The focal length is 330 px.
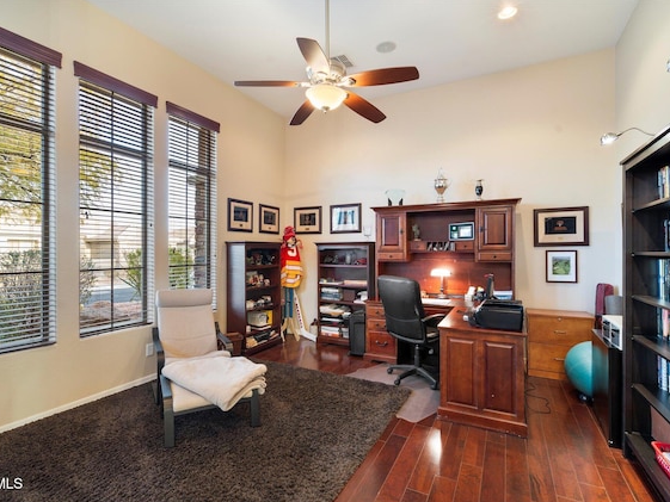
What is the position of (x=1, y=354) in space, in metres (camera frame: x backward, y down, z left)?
(-2.44, 0.81, 2.60)

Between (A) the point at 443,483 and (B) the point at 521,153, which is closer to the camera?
(A) the point at 443,483

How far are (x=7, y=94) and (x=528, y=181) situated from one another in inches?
211

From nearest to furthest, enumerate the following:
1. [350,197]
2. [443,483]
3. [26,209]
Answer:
[443,483]
[26,209]
[350,197]

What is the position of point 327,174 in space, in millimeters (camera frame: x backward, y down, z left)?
(-5497, -1272, 131)

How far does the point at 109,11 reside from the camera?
3.11 m

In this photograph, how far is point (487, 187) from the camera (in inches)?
176

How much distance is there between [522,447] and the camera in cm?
247

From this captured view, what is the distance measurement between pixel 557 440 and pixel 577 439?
0.16 m

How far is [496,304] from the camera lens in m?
2.80

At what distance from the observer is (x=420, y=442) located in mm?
2492

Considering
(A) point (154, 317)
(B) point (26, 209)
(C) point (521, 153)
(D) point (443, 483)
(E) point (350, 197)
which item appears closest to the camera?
(D) point (443, 483)

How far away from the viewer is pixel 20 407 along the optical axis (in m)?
2.53

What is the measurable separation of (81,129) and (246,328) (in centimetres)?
291

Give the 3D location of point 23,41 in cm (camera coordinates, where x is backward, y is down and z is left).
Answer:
(-254, -170, 252)

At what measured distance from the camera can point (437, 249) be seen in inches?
176

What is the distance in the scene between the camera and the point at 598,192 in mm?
3999

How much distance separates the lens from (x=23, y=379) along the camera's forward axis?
8.34ft

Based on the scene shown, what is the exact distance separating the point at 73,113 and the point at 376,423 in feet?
12.5

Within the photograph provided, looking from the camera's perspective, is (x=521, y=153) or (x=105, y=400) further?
(x=521, y=153)

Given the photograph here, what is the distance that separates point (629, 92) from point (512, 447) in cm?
361

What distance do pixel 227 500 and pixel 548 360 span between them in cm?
358

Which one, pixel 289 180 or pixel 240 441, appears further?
pixel 289 180
